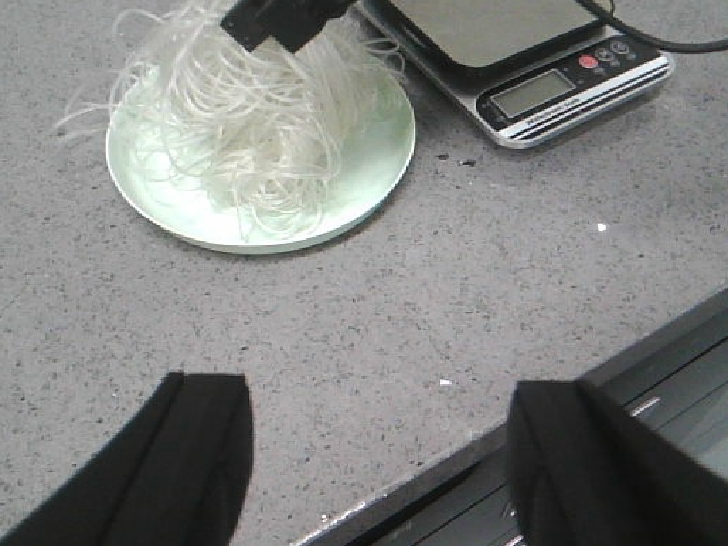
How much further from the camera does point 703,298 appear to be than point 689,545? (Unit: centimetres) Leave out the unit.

29.5

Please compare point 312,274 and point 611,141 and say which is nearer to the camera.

point 312,274

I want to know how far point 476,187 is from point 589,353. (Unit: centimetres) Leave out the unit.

12.3

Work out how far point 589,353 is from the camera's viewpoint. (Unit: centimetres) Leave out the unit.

35.0

